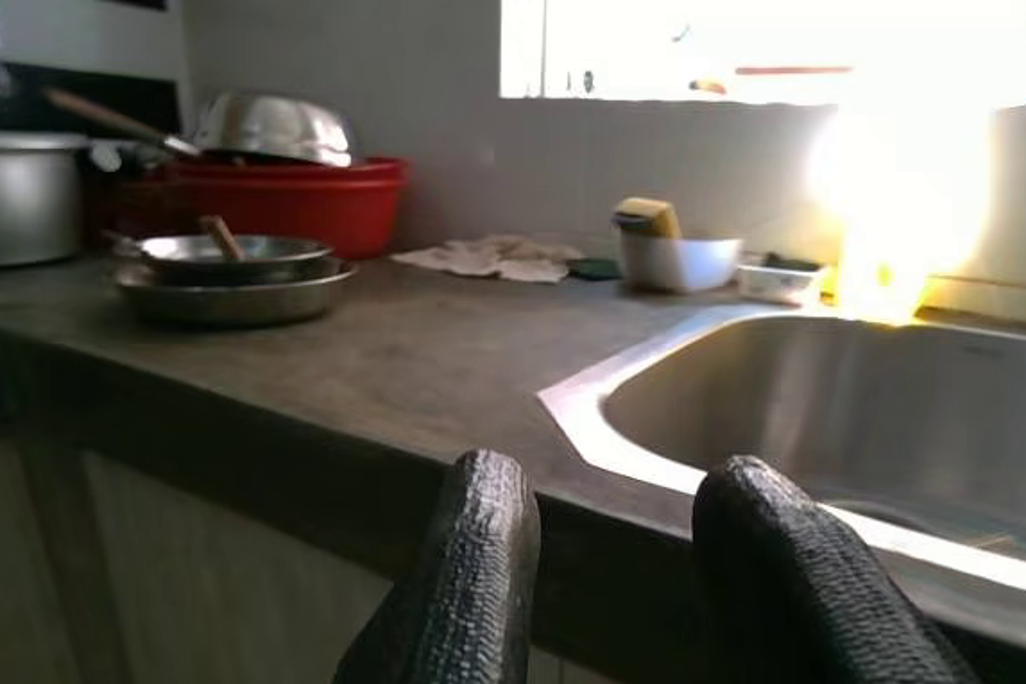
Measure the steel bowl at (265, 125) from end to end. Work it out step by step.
Real span ≈ 16.8 cm
Endpoints: (201, 118), (353, 136)
Apparent span = sqrt((353 - 201)^2 + (136 - 118)^2) = 153 px
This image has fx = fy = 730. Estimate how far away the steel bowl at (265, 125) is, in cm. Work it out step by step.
Depth = focal length * real span / apparent span = 730 * 16.8 / 153 = 80.2 cm
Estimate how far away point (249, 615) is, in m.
0.51
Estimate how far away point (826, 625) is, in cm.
6.4
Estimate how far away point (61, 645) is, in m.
0.65
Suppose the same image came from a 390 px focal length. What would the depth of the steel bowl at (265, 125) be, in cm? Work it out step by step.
Depth = focal length * real span / apparent span = 390 * 16.8 / 153 = 42.8 cm
